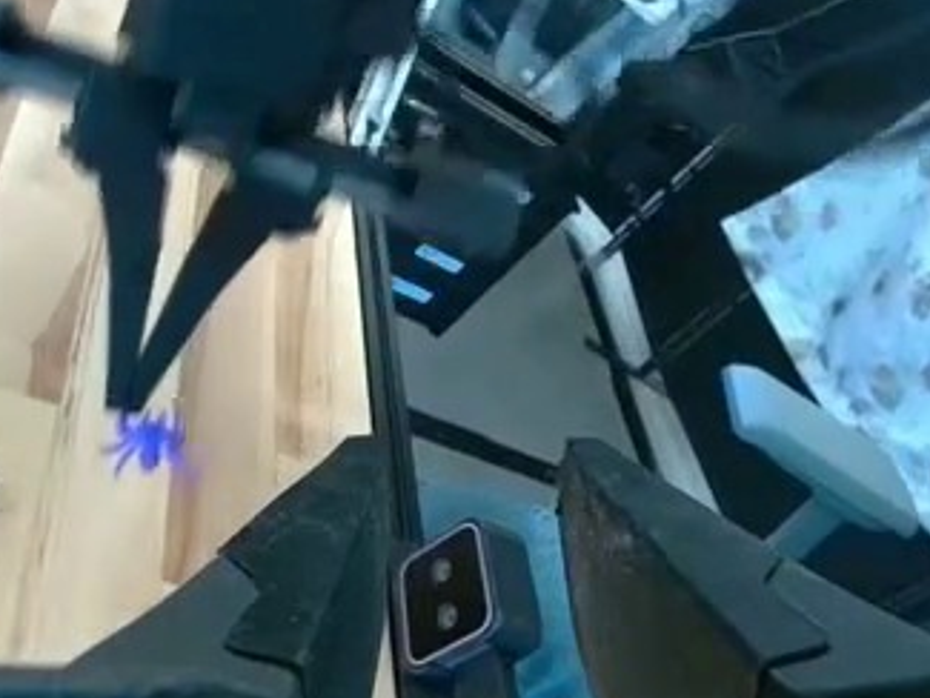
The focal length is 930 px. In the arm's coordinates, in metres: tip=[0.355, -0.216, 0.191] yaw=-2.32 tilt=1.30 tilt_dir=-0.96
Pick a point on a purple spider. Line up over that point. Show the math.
Purple spider: pixel (144, 444)
Where the gripper would land: below the image
Offset right in the image: about 0.013 m
Offset up in the image: about 0.161 m
Image right, in the arm's axes = (cos(yaw), sin(yaw)) = (cos(-2.32), sin(-2.32)) = (-0.681, -0.732)
Image up, in the arm's axes = (-sin(yaw), cos(yaw)) = (0.732, -0.681)
Move = offset right * image right + offset up * image up = 0.013 * (-0.681, -0.732) + 0.161 * (0.732, -0.681) = (0.109, -0.119) m
Goal = tip + move = (0.355, -0.216) + (0.109, -0.119) = (0.464, -0.335) m
Length of the move = sqrt(0.109^2 + (-0.119)^2) = 0.161 m
Already lined up (within 0.02 m)? 0.161 >= 0.02, so no
